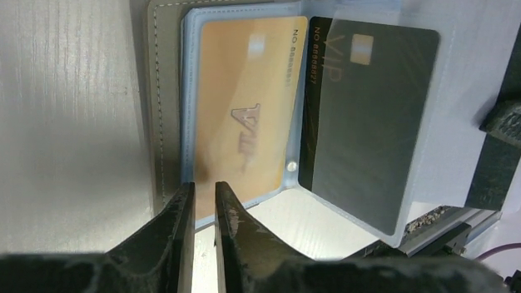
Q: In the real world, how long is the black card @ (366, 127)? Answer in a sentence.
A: That's around 3.2 inches.
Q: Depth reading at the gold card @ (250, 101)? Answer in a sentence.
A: The gold card @ (250, 101) sits about 5.9 inches away.
